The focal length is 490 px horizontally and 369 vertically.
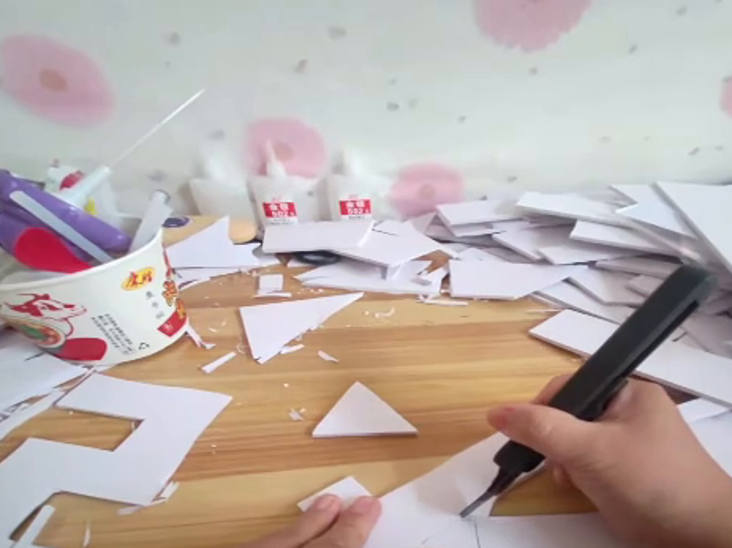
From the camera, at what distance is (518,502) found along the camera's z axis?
21.4 centimetres

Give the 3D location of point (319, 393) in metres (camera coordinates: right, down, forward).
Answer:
(-0.030, 0.101, 0.309)

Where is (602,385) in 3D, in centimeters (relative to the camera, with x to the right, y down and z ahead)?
(9.9, 6.0, 19.0)

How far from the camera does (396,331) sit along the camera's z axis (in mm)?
377

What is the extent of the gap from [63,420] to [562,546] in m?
0.299

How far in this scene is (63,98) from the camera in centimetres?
48.5

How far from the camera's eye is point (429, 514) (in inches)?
8.27

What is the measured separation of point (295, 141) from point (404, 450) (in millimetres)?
396

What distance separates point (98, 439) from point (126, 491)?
0.052m

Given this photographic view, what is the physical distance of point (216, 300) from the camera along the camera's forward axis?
43.1cm

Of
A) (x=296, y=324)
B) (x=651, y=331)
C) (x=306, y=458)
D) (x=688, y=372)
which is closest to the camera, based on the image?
(x=651, y=331)

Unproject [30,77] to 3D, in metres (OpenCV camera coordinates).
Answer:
(-0.250, -0.185, 0.478)

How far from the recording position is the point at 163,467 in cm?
25.4

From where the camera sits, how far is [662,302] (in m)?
0.190

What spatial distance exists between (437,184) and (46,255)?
1.257ft

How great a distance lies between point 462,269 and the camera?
0.458 meters

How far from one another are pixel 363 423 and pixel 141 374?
0.163 metres

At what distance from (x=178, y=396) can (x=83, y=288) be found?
0.098m

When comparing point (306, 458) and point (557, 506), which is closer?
point (557, 506)

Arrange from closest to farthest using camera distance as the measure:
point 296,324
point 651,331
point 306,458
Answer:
point 651,331 → point 306,458 → point 296,324

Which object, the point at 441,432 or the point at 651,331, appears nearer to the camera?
the point at 651,331

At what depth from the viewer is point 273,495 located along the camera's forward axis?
0.234 meters

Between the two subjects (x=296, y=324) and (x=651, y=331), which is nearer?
(x=651, y=331)
